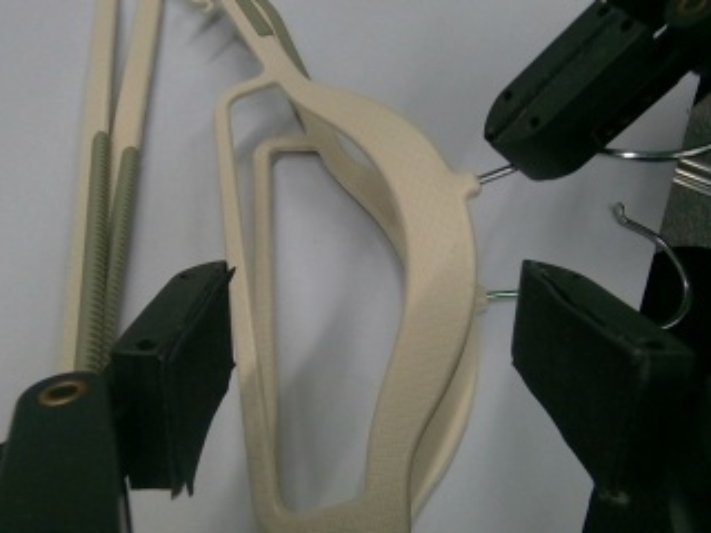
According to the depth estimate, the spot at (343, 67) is 0.227 m from the camera.
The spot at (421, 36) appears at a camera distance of 0.243 m.
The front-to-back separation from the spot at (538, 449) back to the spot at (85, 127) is 0.052 m.
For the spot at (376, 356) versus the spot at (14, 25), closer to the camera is the spot at (376, 356).
